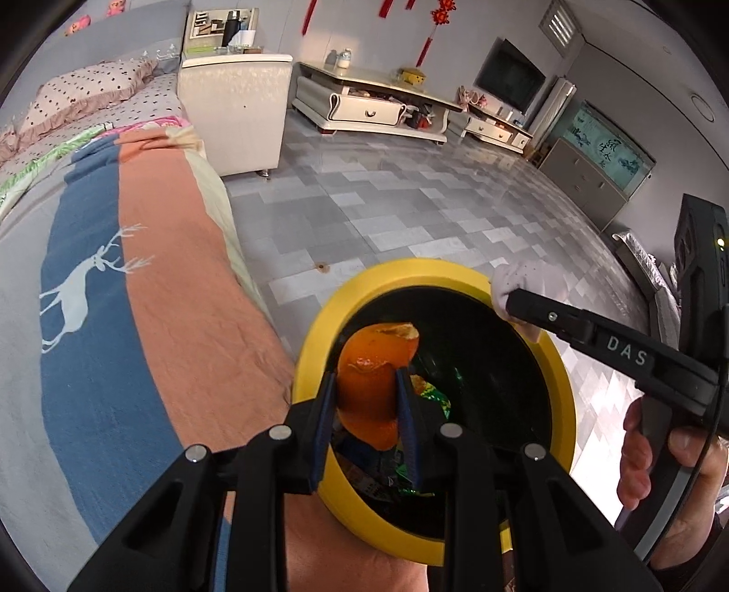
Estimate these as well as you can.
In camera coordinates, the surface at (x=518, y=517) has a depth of 50 mm.
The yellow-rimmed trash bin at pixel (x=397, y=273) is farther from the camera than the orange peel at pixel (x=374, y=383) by 138 mm.
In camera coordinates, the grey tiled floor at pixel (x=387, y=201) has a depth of 1320 mm.
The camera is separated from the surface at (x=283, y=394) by 196 mm.
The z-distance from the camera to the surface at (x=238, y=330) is 210 mm.
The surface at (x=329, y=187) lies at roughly 1254 mm from the camera.
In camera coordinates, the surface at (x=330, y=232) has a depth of 1064 mm.
